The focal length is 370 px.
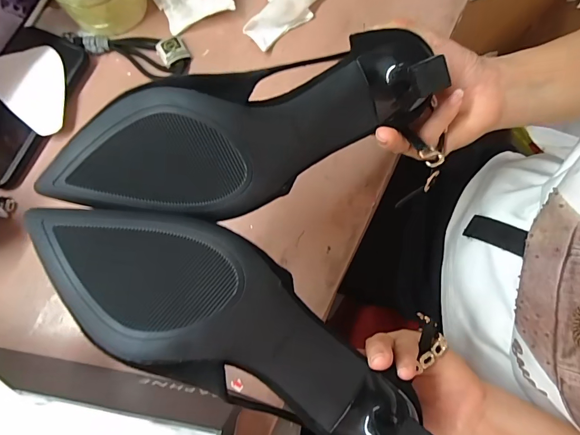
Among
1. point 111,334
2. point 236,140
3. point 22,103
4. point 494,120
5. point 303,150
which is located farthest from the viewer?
point 22,103

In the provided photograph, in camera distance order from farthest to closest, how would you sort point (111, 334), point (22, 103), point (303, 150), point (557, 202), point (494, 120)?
point (22, 103)
point (494, 120)
point (557, 202)
point (303, 150)
point (111, 334)

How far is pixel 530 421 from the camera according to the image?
253 mm

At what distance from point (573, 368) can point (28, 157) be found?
482 mm

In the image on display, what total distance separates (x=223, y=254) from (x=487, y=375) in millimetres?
276

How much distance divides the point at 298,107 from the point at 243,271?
9.4 cm

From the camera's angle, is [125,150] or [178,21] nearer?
[125,150]

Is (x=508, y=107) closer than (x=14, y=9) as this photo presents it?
Yes

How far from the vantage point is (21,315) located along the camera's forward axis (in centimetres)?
34.9

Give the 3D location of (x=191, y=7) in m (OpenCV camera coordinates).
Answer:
(-0.104, -0.223, 0.394)

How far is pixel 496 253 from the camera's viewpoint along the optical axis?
0.329 m

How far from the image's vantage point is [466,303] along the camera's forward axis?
34.9cm

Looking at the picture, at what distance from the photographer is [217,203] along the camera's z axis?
20.0cm

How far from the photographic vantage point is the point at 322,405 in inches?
7.73

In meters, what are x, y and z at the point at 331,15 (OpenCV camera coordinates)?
(0.045, -0.220, 0.403)

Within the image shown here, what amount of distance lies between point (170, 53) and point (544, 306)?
403mm

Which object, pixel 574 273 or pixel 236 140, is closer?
pixel 236 140

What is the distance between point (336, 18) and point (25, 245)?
0.394 meters

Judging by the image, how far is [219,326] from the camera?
172mm

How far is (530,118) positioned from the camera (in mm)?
283

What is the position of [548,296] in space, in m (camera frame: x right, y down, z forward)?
(0.172, 0.052, 0.245)

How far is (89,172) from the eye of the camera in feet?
0.649

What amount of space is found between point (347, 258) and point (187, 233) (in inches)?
7.89
